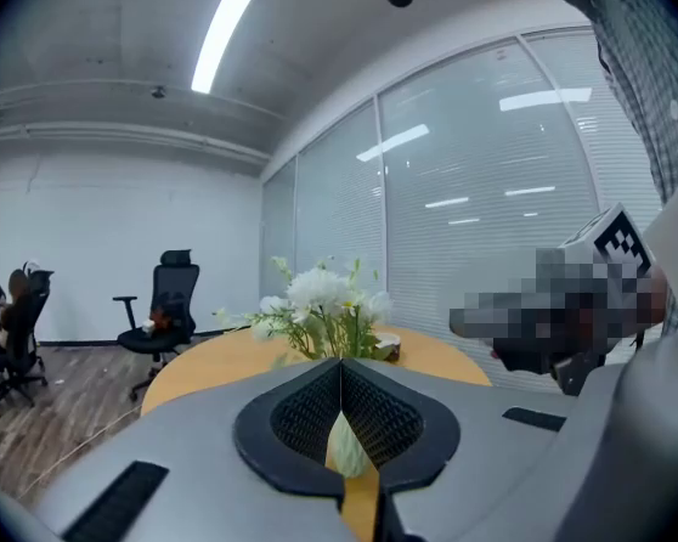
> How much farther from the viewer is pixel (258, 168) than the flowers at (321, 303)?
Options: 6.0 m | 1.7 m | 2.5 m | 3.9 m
2.5 m
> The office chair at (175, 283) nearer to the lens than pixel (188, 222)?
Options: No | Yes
Yes
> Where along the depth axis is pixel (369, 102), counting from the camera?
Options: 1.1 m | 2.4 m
1.1 m
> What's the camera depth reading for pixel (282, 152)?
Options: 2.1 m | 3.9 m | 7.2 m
2.1 m
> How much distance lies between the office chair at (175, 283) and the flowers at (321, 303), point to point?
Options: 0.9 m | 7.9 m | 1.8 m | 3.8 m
1.8 m
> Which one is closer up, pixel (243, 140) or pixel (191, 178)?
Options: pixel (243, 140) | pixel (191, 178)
pixel (191, 178)
